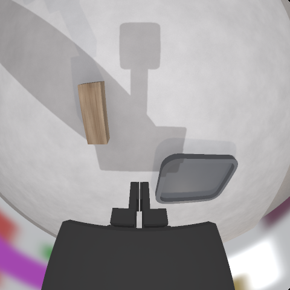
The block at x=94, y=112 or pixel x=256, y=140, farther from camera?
Pixel x=256, y=140.
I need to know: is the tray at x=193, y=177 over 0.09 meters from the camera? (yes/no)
Yes.
